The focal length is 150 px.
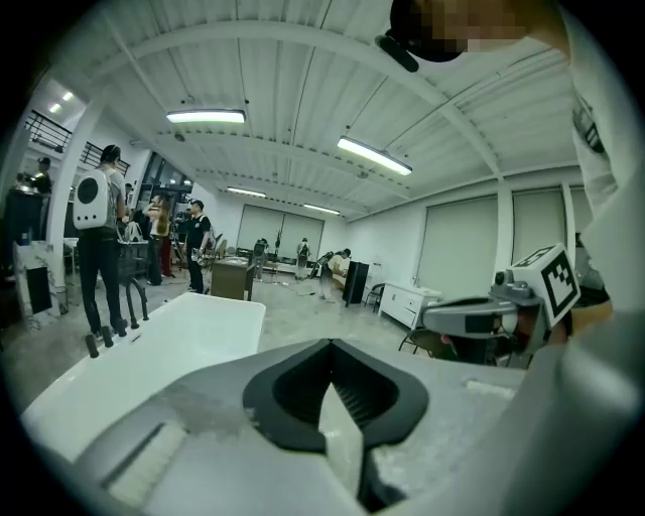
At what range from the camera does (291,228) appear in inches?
182.03

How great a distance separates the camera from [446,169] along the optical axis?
1.916 metres

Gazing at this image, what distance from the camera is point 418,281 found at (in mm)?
2661

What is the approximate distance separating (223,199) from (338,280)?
472.8 centimetres

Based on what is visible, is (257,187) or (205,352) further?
(257,187)

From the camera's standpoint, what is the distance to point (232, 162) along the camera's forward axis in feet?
9.585

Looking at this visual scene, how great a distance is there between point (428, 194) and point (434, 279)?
1661 mm

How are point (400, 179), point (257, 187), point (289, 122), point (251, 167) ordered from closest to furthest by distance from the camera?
point (289, 122) < point (400, 179) < point (251, 167) < point (257, 187)

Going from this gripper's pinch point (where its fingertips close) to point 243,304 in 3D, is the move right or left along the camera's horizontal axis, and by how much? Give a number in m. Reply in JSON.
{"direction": "left", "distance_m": 0.716}

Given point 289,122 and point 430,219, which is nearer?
point 289,122

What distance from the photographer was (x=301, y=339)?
1752 millimetres

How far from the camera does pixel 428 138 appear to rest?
1.468m

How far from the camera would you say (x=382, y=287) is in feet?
11.643

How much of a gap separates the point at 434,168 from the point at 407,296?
7.402 feet

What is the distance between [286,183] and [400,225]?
324.8cm

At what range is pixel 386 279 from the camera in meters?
3.611

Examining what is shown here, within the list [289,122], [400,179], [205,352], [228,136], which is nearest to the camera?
[205,352]

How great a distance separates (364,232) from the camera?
4934 millimetres

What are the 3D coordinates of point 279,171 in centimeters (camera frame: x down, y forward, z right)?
(-215.2, 330.9, -113.2)

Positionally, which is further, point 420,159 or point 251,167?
point 251,167

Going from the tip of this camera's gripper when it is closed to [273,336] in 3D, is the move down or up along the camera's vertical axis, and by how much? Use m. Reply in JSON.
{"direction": "down", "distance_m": 0.878}

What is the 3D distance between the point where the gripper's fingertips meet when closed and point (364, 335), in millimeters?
2344

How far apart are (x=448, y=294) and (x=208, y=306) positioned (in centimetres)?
331.1

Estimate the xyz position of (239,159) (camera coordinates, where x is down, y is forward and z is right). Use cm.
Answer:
(-227.4, 279.4, -196.3)

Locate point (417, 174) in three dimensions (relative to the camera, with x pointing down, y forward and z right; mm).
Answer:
(-1584, 2352, 1696)

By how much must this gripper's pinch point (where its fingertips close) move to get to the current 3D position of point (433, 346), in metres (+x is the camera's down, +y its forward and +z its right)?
(0.763, 1.035, 1.009)

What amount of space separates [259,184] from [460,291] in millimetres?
5273
